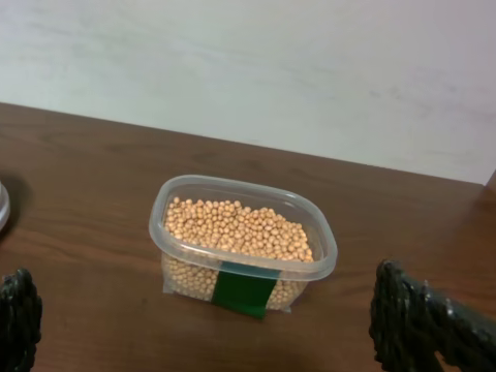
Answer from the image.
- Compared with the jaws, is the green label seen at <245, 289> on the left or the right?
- right
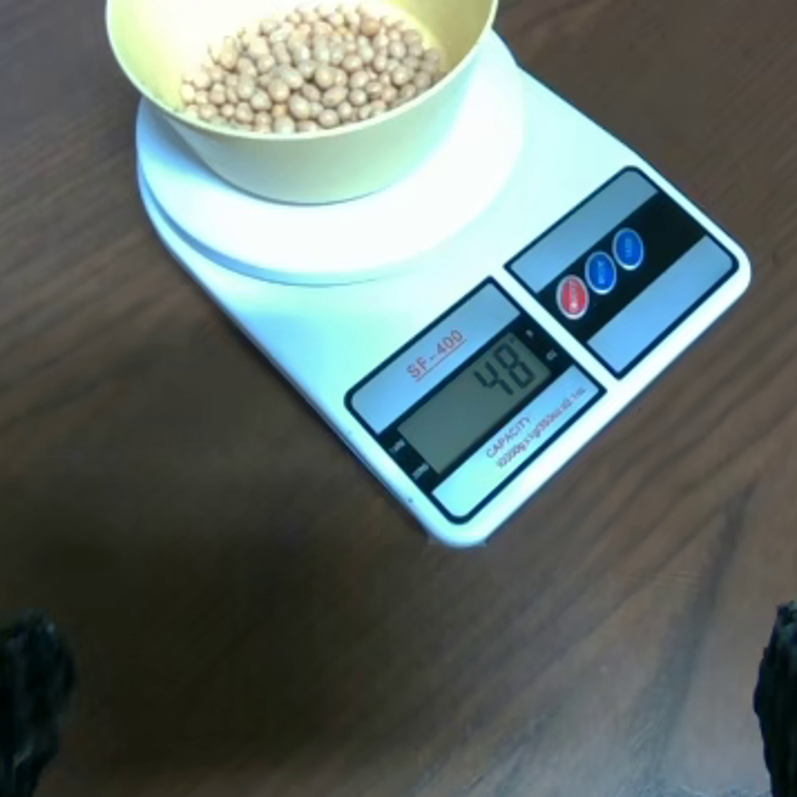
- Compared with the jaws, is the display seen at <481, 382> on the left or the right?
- right
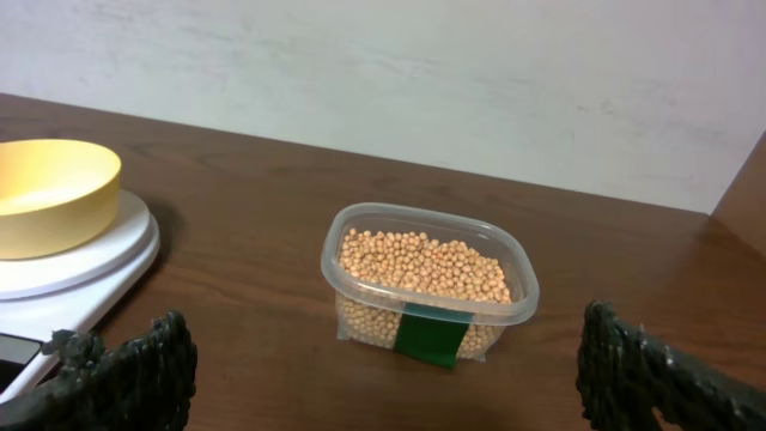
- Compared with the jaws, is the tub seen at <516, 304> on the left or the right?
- right
